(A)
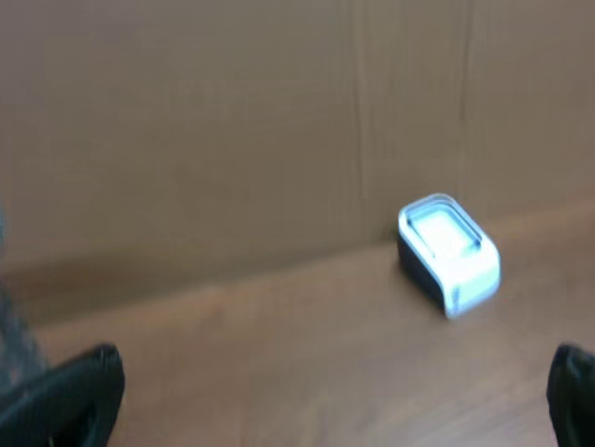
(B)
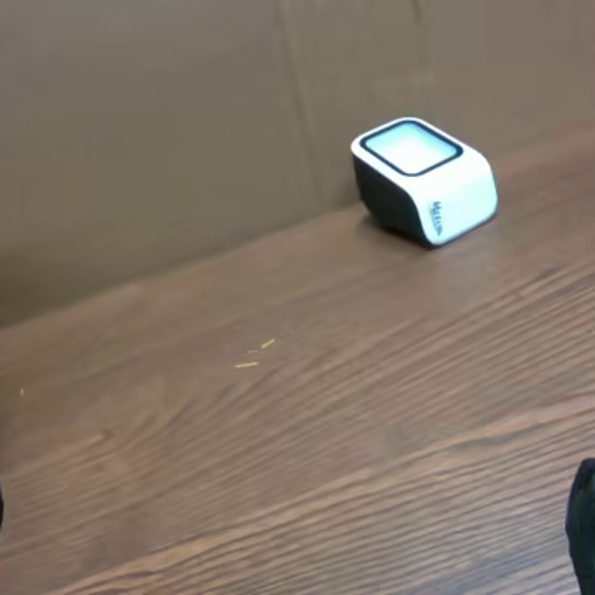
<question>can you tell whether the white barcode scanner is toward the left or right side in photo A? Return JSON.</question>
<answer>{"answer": "right"}</answer>
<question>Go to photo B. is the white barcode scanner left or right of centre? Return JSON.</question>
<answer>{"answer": "right"}</answer>
